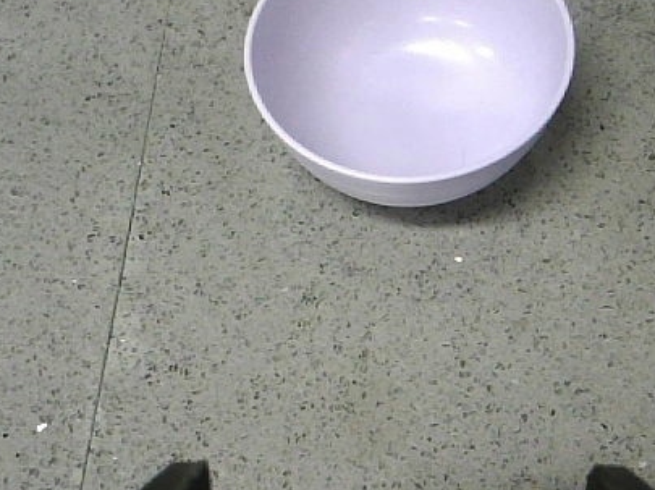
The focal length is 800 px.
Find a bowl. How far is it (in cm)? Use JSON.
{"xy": [408, 76], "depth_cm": 37.5}
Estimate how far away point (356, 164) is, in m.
0.355
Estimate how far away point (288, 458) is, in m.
0.318
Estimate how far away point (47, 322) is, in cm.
34.5
